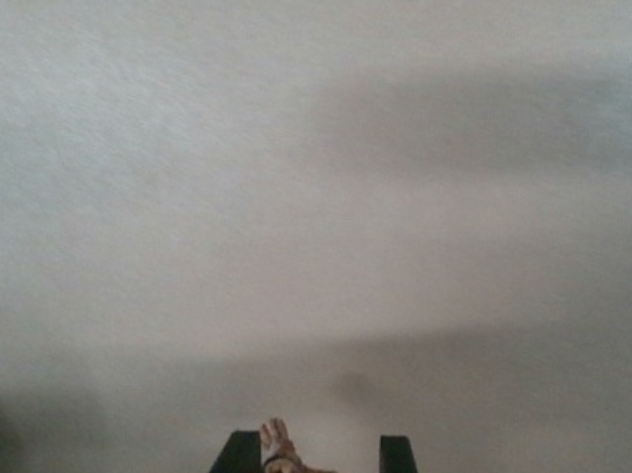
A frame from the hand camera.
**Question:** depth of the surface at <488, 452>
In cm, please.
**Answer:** That's 22cm.

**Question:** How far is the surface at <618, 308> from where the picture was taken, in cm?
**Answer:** Estimated at 21cm.

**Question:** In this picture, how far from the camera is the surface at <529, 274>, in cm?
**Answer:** 21cm or so.

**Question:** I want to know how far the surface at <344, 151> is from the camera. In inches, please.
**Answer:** Estimated at 8in.

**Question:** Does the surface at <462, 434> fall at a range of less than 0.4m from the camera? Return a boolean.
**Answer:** true

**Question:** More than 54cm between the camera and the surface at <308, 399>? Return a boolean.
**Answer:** false

